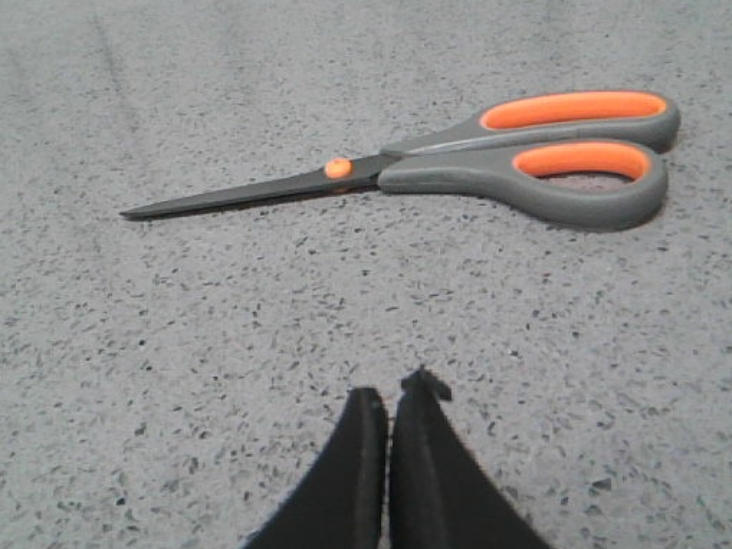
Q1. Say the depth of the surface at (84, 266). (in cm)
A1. 24.4 cm

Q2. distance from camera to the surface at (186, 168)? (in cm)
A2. 28.9 cm

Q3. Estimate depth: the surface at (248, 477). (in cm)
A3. 16.5 cm

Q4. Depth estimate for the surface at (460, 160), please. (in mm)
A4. 242 mm

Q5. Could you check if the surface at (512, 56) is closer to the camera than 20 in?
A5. Yep

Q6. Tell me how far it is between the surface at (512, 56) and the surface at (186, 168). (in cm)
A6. 15.9 cm

